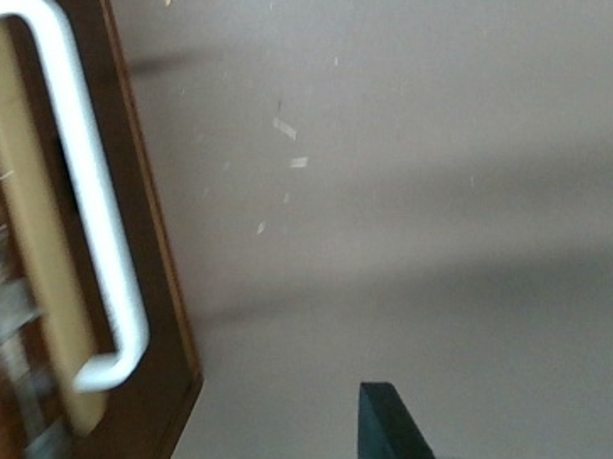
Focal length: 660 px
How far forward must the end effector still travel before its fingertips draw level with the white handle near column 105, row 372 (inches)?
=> Roughly 3.8 in
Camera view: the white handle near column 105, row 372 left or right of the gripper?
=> Left
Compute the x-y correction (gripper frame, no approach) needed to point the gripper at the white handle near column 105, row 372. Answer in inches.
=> 1.2 in to the left / 1.2 in down
